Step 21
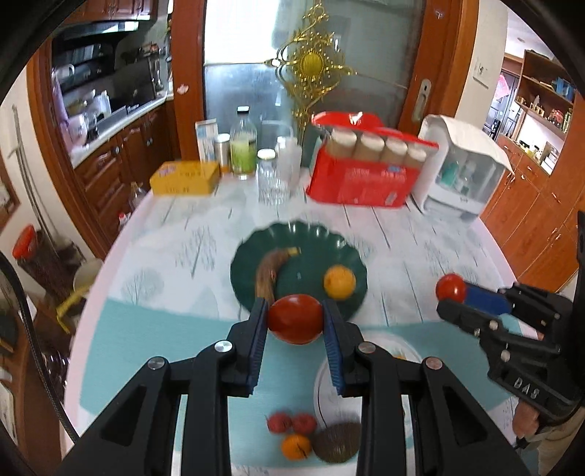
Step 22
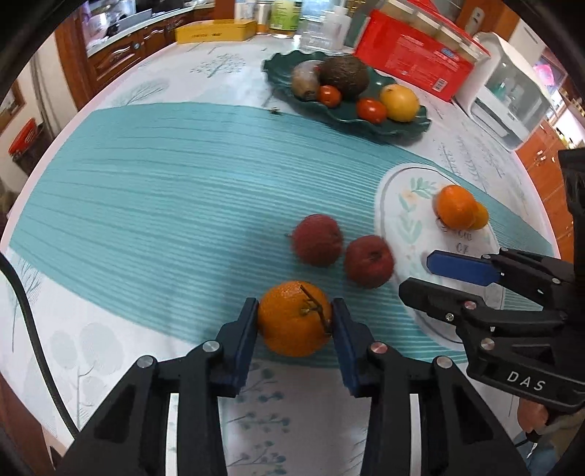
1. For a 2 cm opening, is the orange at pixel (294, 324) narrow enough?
No
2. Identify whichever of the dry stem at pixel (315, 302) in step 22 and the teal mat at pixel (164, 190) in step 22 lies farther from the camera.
The teal mat
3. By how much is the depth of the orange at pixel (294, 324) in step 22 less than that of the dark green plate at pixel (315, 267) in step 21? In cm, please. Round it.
32 cm
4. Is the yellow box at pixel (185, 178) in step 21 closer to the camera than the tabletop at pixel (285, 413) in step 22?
No
